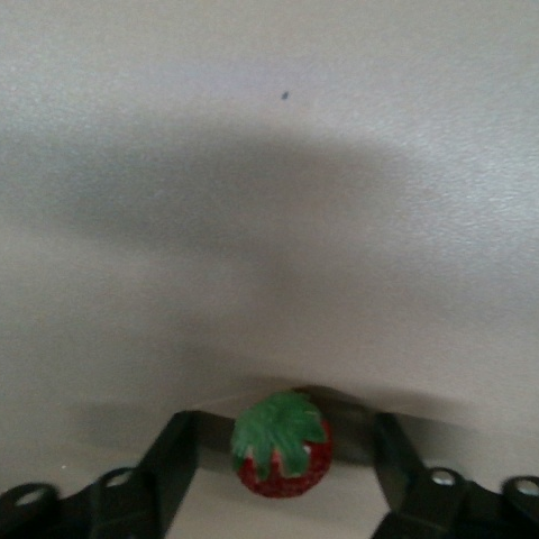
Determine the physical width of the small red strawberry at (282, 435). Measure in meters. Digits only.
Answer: 0.030
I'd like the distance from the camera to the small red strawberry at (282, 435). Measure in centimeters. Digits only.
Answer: 12.7
